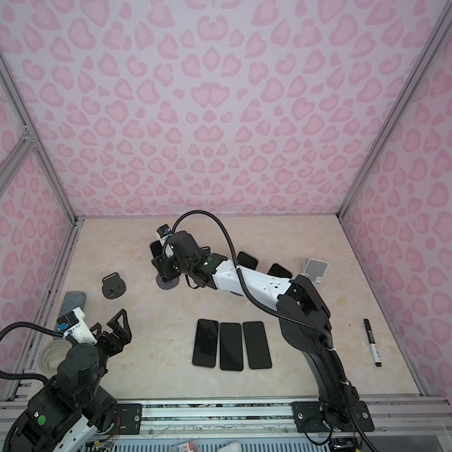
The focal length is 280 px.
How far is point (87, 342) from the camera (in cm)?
54.3
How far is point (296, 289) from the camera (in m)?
0.590
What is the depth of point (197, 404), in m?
0.775
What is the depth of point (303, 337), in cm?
53.4
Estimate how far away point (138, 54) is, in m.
0.803
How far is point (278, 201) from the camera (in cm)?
120.7
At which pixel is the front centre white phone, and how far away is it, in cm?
(258, 355), 84.8 cm
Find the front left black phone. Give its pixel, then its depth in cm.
(232, 332), 89.5 cm
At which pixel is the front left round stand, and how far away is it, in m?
(113, 287), 0.961 m
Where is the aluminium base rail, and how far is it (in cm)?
(184, 417), 76.3 cm
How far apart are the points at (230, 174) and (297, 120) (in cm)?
29.6
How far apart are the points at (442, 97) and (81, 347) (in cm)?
110.0
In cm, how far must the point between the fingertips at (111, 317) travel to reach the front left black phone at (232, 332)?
38.7
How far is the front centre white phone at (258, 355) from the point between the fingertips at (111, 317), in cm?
45.0
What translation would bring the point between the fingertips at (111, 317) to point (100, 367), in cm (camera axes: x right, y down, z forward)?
1.6, 6.9, -13.3
